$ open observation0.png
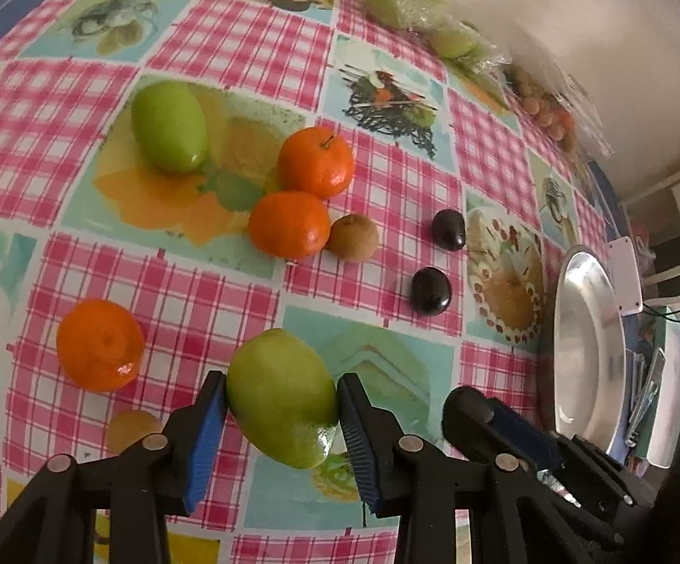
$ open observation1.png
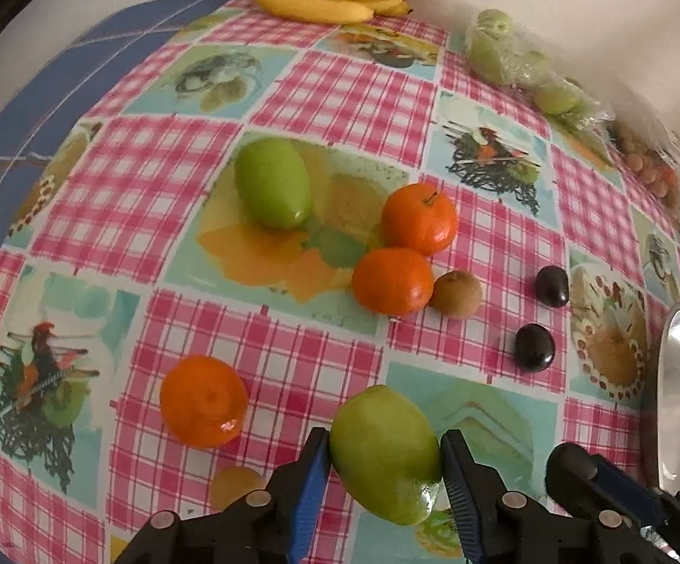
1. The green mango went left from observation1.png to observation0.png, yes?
yes
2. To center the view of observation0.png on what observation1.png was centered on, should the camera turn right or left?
left
